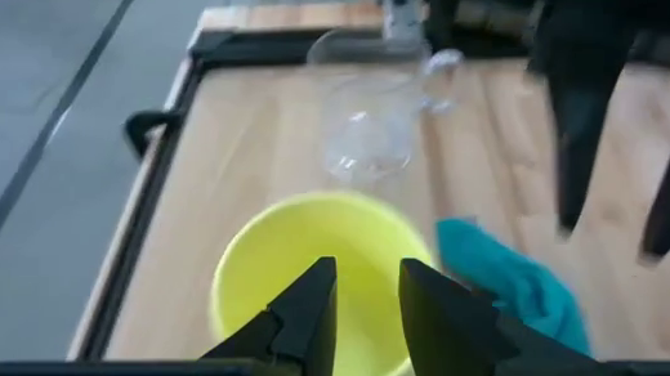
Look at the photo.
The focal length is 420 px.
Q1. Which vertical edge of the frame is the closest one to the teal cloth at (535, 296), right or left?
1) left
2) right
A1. 2)

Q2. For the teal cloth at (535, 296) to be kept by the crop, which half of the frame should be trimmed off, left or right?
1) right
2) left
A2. 2)

